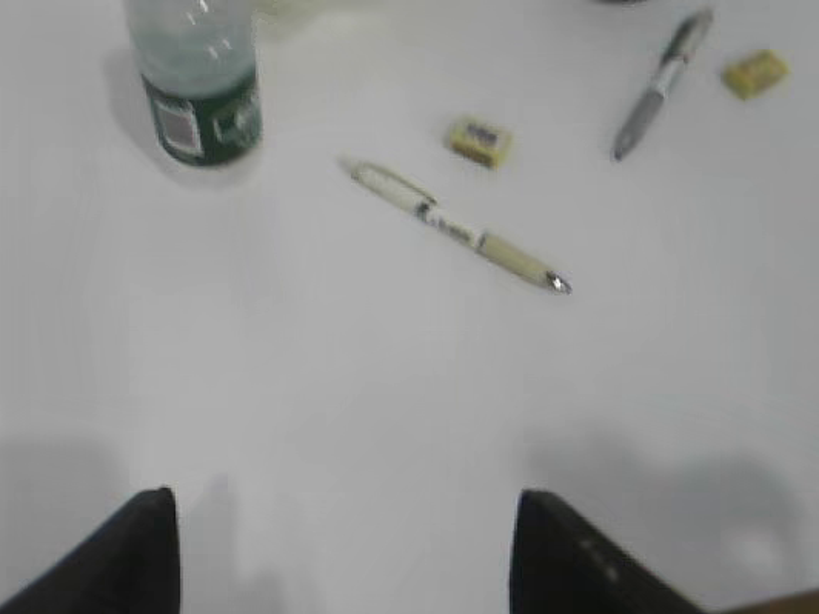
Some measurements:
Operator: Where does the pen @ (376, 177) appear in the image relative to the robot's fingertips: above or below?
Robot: above
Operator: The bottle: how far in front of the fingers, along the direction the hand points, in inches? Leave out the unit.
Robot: 10.7
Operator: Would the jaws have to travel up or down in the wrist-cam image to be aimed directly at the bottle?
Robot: up
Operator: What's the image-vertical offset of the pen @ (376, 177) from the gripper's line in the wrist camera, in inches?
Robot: 0.3 up
